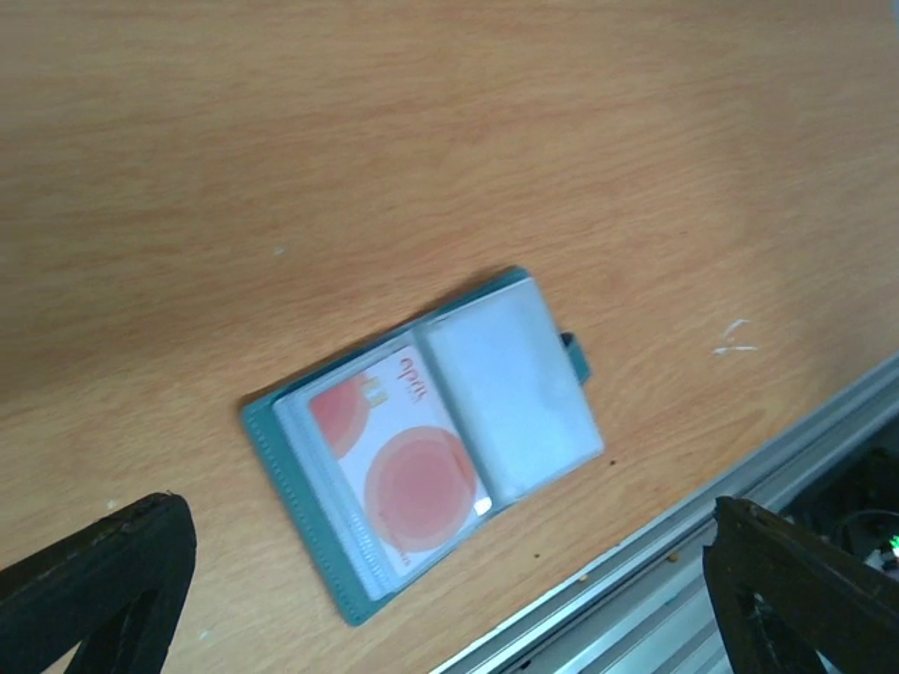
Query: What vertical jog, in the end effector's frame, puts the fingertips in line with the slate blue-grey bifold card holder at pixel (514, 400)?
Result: down: 7.1 cm
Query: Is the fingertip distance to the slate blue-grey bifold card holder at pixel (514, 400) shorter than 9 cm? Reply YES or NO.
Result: NO
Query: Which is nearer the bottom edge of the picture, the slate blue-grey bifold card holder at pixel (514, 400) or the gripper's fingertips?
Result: the gripper's fingertips
